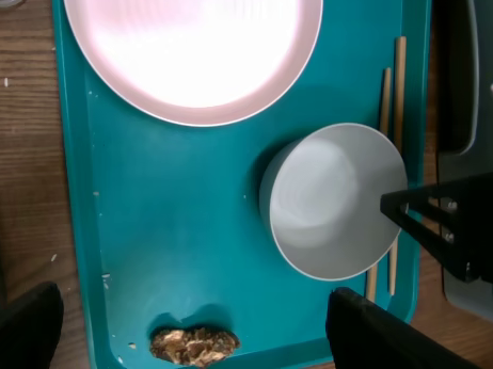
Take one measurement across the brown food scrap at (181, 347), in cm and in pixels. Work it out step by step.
True size ≈ 6.9 cm
Opposite edges: (150, 347), (236, 347)
Apparent size = 236 − 150 = 86 px
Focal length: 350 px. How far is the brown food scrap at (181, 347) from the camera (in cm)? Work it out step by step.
Depth = focal length × true size ÷ apparent size = 350 × 6.9 ÷ 86 = 28.1 cm
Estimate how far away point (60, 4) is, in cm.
23.0
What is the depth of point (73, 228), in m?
0.263
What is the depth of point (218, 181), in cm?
28.2
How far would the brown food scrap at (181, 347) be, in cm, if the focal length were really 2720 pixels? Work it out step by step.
Depth = focal length × true size ÷ apparent size = 2720 × 6.9 ÷ 86 = 218.2 cm
